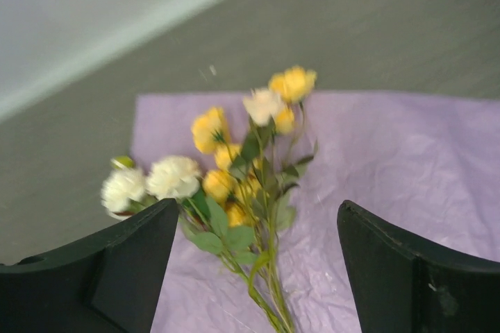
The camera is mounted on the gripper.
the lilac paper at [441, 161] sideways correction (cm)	21.3 right
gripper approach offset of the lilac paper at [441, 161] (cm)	14.7
